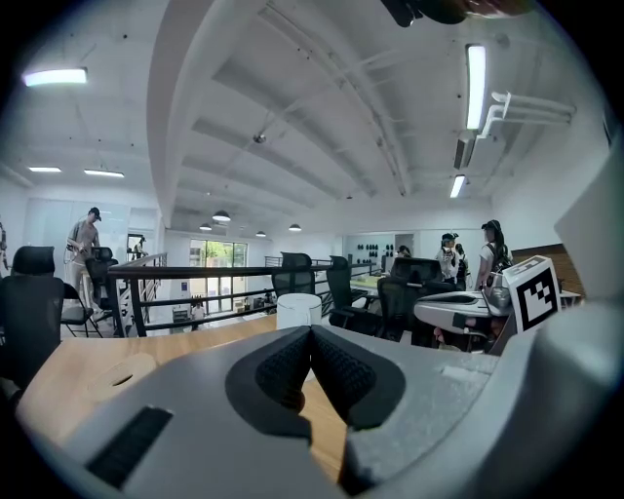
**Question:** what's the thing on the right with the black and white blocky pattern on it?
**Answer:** a fiducial marker tag

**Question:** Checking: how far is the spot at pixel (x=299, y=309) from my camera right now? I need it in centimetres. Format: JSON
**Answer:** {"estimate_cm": 37}

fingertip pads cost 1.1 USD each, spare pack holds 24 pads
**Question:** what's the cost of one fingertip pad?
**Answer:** Each fingertip pad costs 1.1 USD.

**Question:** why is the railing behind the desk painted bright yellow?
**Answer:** The railing isn't yellow, it's black.

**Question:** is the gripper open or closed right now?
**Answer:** closed

